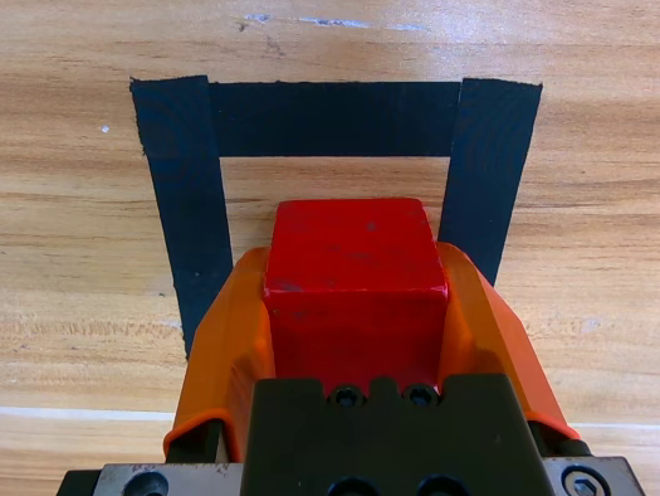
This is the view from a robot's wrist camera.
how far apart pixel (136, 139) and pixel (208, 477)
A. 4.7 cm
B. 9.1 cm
B
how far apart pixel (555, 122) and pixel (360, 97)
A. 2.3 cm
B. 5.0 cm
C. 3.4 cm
B
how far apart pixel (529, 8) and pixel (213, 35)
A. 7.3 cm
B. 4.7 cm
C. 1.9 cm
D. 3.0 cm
A
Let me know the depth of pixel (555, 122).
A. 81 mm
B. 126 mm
B
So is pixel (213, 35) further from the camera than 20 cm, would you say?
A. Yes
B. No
B
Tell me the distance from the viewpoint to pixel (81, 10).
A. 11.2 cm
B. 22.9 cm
A
